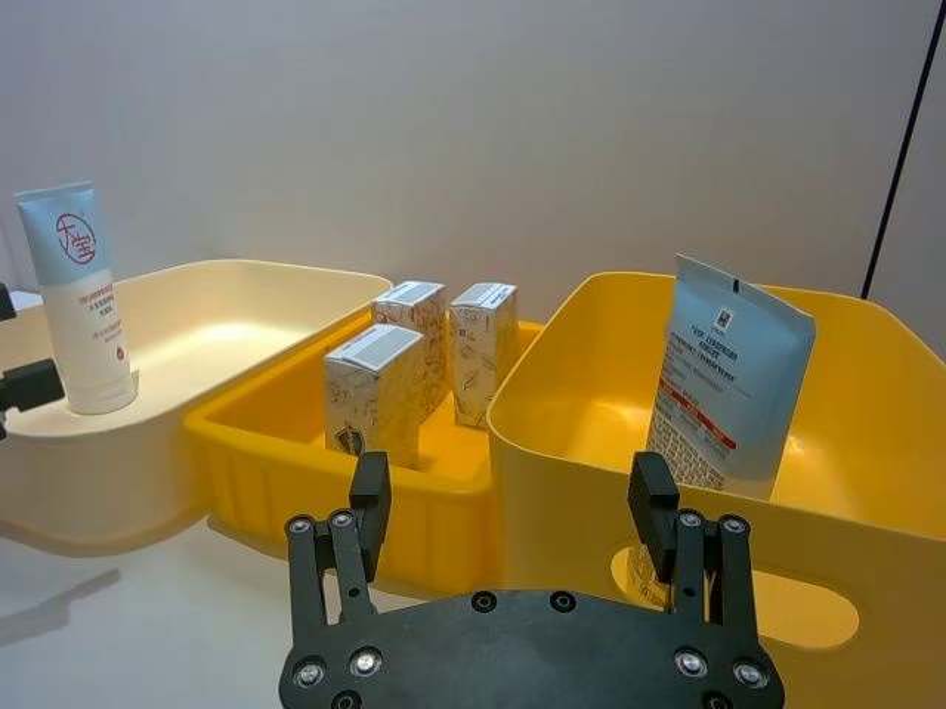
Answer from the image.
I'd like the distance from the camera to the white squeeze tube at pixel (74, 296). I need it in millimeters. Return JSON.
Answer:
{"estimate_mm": 423}
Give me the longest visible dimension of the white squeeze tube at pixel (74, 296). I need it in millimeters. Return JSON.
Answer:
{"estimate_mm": 175}
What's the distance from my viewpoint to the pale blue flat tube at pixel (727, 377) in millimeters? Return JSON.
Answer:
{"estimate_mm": 206}
